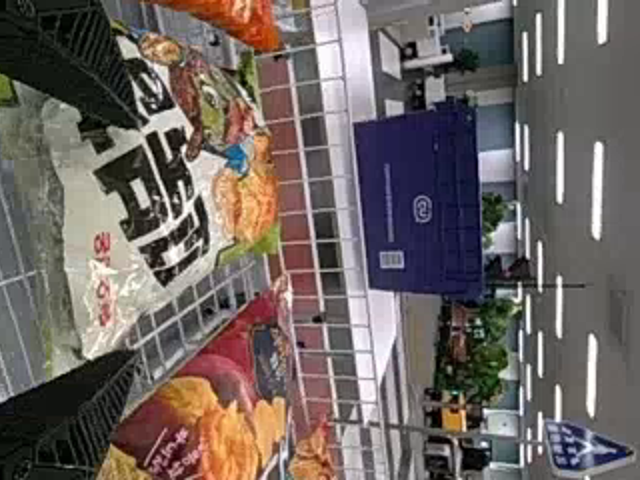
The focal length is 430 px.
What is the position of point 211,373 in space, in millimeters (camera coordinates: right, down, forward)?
(-66, 80, 259)

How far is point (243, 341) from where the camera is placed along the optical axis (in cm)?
29.9

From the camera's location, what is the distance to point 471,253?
116.3 centimetres

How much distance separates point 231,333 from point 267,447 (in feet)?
0.26

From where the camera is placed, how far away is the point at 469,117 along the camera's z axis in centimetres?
106.8

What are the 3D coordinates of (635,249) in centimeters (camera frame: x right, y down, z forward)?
(335.4, 9.5, 465.5)

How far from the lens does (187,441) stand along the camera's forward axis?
0.707 ft

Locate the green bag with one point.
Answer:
[155, 191]

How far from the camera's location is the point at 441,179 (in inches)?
45.06

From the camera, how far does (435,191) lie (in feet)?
3.80

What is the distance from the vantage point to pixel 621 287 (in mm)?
5075

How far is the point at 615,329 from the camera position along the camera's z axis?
17.280 ft
